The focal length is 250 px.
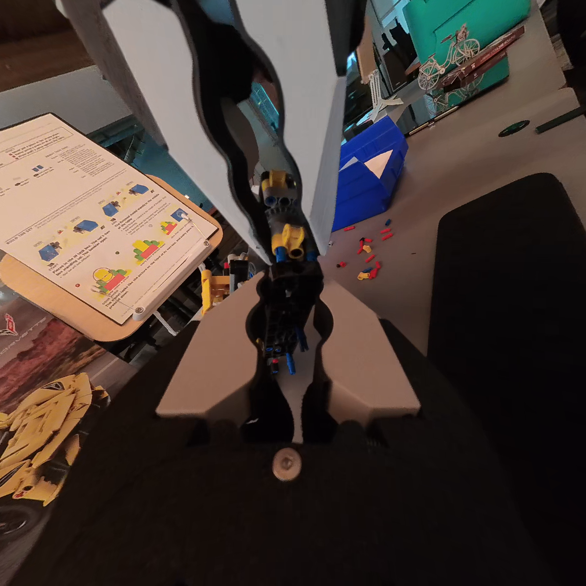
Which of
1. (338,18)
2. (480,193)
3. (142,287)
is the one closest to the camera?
(338,18)

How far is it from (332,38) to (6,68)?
4.787 m

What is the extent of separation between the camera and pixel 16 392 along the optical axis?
0.333m

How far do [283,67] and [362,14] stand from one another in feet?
0.100

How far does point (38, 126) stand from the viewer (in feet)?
1.703

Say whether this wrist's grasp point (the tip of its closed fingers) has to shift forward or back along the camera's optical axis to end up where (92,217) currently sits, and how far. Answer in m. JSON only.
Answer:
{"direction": "forward", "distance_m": 0.329}

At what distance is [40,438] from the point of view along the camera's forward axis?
0.339m

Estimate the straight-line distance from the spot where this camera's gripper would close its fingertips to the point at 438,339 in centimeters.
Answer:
12.9

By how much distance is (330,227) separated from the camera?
0.109 m

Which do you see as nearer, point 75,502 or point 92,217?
point 75,502

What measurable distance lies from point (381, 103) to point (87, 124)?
3.950m

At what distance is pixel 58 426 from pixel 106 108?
466.3 cm

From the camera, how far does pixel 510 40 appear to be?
0.681 metres

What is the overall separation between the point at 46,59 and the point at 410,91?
4371mm

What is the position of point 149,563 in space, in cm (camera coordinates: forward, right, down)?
(3.8, -2.2, 4.2)

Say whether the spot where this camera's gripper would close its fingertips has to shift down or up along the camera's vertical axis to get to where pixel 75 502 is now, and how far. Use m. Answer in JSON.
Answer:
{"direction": "down", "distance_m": 0.055}

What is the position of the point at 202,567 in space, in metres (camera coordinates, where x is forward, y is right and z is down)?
(0.038, -0.014, 0.042)

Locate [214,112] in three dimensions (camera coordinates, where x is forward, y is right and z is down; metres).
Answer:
(0.095, -0.030, -0.069)

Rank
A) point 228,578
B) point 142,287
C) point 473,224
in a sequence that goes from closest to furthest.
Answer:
point 228,578
point 473,224
point 142,287

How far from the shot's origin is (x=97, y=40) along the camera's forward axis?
0.272ft

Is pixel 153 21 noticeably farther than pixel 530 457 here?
No

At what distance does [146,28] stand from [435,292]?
24.5 centimetres

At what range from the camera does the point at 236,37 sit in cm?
10.0

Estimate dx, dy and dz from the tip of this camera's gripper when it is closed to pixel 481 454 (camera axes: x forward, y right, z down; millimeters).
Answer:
(-98, 42, 50)

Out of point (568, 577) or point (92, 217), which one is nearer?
point (568, 577)

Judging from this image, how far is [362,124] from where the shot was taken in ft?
2.965

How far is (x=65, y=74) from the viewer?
308.6 centimetres
